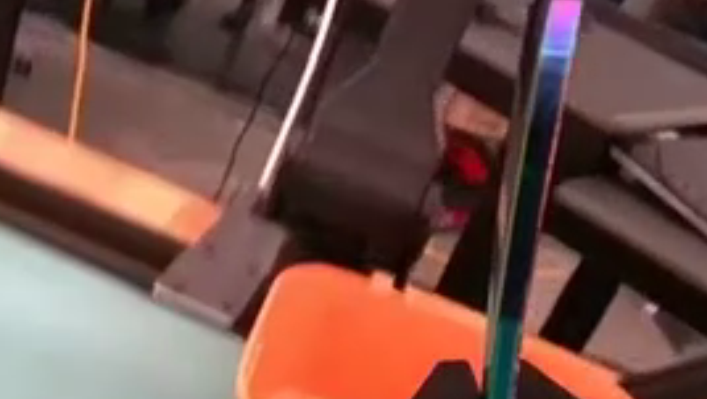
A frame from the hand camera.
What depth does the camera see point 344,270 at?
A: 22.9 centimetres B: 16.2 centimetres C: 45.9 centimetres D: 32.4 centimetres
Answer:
C
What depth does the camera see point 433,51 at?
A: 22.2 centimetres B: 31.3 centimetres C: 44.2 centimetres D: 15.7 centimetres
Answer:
C
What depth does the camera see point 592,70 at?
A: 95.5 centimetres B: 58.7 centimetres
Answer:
A
